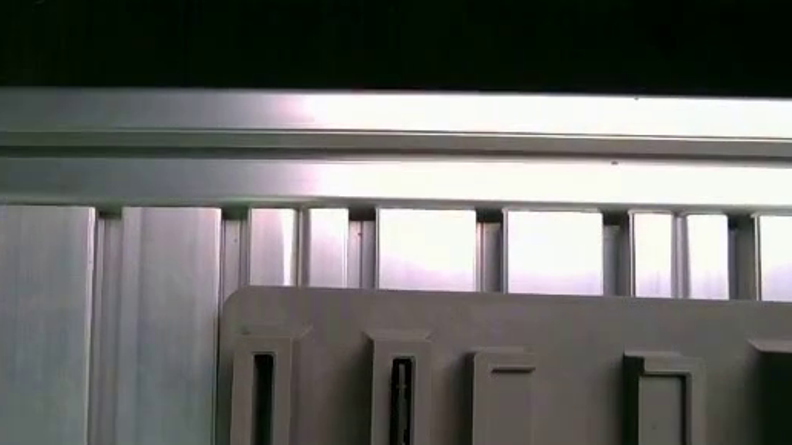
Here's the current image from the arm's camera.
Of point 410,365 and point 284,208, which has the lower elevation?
Point 284,208

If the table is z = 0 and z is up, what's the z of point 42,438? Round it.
0 centimeters

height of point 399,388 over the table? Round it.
2 centimeters

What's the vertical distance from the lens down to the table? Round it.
19 centimeters

